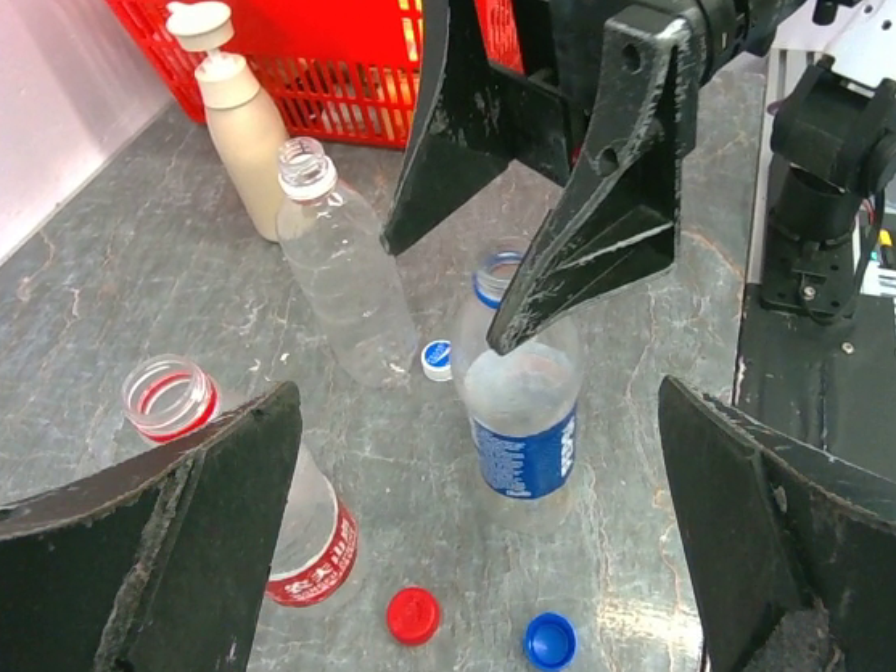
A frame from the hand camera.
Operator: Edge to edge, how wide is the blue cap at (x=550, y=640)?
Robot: 31 millimetres.
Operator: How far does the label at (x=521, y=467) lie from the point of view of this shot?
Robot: 316 millimetres.
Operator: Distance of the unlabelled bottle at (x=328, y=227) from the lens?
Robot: 368 millimetres.
